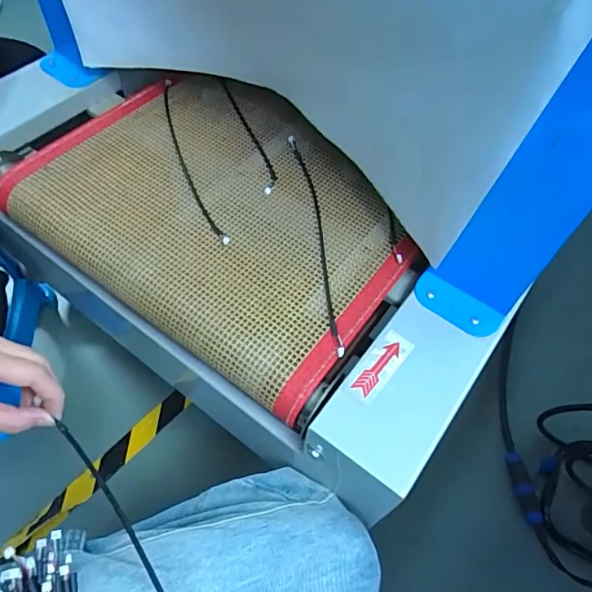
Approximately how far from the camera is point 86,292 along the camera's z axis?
1.774ft

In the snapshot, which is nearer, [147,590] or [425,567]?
[147,590]

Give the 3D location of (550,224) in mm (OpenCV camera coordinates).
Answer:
(183, -51, 353)

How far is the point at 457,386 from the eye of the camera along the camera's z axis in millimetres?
403

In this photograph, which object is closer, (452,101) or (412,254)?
(452,101)

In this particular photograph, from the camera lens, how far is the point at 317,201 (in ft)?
1.714

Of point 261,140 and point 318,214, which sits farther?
point 261,140

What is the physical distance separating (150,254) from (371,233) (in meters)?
0.222

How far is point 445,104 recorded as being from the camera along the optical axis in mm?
379

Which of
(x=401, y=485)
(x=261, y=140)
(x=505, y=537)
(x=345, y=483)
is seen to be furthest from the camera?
(x=505, y=537)

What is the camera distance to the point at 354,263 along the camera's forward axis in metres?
0.482

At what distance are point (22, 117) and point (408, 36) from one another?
42.4 centimetres

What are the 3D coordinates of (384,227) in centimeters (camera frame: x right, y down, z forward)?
(9.1, -7.1, 50.7)

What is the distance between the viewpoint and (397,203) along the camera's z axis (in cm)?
46.9

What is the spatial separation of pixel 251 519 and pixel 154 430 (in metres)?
0.617

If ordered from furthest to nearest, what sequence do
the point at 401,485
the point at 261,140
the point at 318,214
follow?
the point at 261,140
the point at 318,214
the point at 401,485

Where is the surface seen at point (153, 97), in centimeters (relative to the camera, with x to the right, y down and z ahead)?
(-17.1, -23.8, 59.0)

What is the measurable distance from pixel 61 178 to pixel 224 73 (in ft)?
0.688

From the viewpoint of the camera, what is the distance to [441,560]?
1.006 metres

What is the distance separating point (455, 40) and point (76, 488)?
0.906 metres

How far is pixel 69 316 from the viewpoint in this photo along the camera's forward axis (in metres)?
1.106

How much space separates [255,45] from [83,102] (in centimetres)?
23.8

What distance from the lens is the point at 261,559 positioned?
376 millimetres
